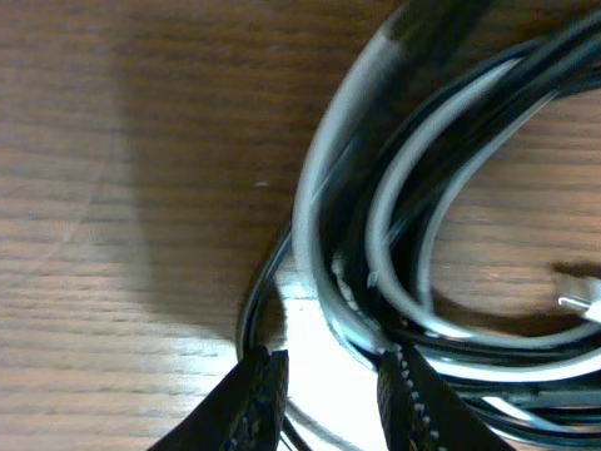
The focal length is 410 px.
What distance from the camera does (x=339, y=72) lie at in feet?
0.253

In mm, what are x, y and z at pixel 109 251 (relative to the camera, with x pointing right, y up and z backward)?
(-41, -6, -90)

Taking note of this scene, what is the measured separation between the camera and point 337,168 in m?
0.083

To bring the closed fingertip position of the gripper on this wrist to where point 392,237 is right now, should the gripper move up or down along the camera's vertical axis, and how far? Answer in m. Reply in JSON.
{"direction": "up", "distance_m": 0.031}

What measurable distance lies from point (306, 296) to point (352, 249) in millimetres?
17

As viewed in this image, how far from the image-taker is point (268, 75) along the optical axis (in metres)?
0.077

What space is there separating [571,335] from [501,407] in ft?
0.087

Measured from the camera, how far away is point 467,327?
0.100m

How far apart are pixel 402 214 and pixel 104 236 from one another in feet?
0.208

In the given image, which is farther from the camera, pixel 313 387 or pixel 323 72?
pixel 313 387

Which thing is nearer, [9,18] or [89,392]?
[9,18]

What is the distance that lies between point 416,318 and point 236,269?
43 millimetres

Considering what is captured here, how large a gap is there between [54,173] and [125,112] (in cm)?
2.0

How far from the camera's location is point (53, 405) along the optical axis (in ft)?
0.347

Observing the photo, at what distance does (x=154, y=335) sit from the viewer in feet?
0.324

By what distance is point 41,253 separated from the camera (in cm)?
9.0

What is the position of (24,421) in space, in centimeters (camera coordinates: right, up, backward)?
(-7.0, -5.0, -10.8)

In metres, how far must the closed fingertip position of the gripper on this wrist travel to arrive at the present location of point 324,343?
0.007

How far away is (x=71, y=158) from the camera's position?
83mm

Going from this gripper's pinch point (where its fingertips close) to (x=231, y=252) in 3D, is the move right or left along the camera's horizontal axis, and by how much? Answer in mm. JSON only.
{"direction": "left", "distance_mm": 22}

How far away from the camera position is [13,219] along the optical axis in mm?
87

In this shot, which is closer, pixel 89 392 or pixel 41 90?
pixel 41 90

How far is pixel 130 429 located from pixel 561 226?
12.0cm

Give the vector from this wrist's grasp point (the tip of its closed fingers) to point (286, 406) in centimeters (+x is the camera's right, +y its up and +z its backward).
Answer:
(-1.0, -1.4, -1.3)

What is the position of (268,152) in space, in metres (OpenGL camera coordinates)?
(-0.006, 0.015, -0.083)
